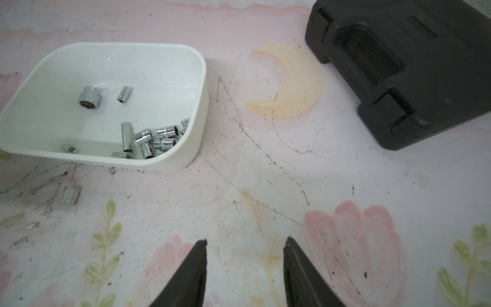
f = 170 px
**How far is the small chrome socket near (89,98) beyond where the jaws currently end, along the gripper axis? Answer in centimetres. Answer in JSON.**
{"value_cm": 21.5}

**From the wrist camera's point of view, how high or low is the small chrome socket near (89,98) relative to the gripper's aim? Answer in centimetres. Answer in JSON. Positive means up.**
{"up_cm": 3.5}

**With respect to the gripper, is the small chrome socket near (89,98) located on the left or on the right? Answer in JSON.**
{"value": "left"}

